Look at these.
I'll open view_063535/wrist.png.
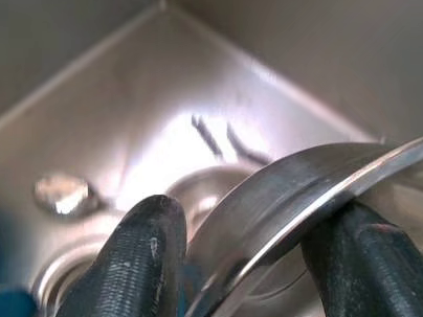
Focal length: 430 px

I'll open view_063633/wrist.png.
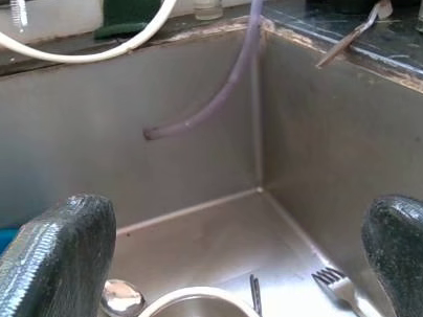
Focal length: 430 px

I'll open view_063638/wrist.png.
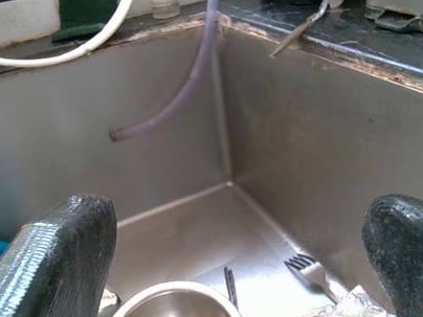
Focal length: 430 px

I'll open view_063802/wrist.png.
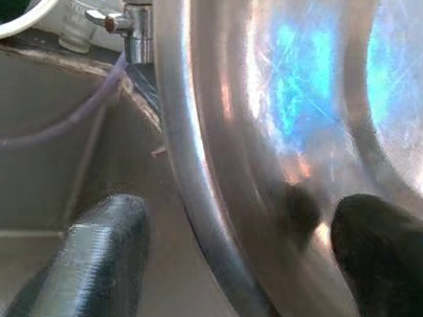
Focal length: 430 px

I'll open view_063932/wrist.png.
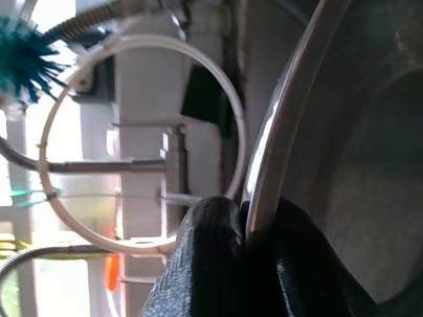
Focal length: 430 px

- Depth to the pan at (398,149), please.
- roughly 5.6 inches
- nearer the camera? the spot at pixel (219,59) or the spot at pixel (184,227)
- the spot at pixel (184,227)
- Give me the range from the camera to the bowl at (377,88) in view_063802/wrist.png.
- roughly 4.5 inches
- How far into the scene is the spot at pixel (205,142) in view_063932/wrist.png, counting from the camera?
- roughly 19.9 inches
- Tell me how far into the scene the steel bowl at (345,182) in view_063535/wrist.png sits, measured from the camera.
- roughly 3.1 inches
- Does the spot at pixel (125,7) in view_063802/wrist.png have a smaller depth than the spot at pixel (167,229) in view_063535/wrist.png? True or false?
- false
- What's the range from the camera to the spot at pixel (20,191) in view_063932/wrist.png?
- roughly 20.5 inches
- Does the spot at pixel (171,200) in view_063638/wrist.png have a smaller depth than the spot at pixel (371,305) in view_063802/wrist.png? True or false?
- false
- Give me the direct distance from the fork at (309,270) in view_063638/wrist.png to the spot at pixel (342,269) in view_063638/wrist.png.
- roughly 1.5 inches
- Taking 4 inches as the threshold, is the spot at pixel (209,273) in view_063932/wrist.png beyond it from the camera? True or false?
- false
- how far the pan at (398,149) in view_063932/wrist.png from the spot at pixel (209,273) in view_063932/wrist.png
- roughly 4.0 inches
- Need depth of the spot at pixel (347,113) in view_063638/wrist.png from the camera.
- roughly 12.6 inches
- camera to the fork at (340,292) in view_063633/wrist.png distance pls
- roughly 16.2 inches
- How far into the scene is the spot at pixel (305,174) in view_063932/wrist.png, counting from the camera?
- roughly 4.7 inches
